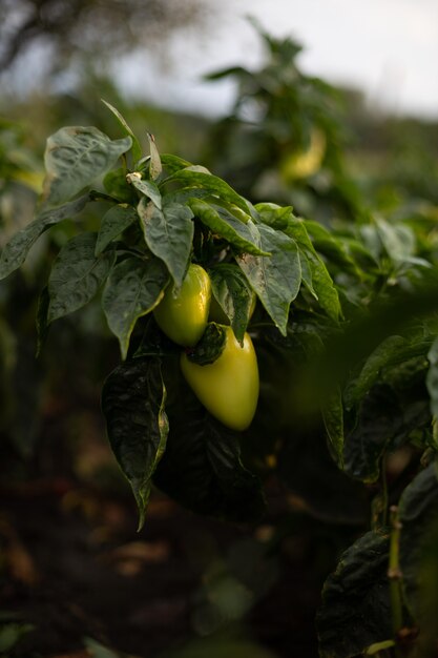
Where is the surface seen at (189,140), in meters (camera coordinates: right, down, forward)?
(-0.16, -1.01, 3.72)

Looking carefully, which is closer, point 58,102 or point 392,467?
point 392,467

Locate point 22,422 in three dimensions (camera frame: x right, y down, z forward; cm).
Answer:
(-46, 22, 161)

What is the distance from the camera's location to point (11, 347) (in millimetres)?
1469

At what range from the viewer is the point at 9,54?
2545 mm

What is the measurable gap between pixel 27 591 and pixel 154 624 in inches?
9.8

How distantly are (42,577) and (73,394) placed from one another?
3.26 ft

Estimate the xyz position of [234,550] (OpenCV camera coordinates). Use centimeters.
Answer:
(3, 42, 132)

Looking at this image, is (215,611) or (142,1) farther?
(142,1)

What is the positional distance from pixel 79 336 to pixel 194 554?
0.60 m

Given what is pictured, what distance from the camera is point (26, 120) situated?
8.64 ft

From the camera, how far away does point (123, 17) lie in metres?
2.76

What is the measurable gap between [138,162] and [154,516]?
129cm

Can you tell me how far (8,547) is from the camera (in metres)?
1.51

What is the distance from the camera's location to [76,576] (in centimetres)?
151

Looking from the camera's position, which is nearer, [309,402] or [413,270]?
[309,402]

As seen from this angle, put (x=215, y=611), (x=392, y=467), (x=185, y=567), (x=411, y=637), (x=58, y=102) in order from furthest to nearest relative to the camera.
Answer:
(x=58, y=102)
(x=392, y=467)
(x=185, y=567)
(x=215, y=611)
(x=411, y=637)

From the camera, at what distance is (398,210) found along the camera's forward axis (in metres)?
1.68

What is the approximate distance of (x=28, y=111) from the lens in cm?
269

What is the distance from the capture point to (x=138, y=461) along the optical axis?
2.19 ft

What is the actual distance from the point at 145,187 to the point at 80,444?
165 cm

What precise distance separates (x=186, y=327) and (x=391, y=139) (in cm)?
600

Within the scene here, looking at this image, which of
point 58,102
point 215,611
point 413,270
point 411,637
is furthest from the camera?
point 58,102
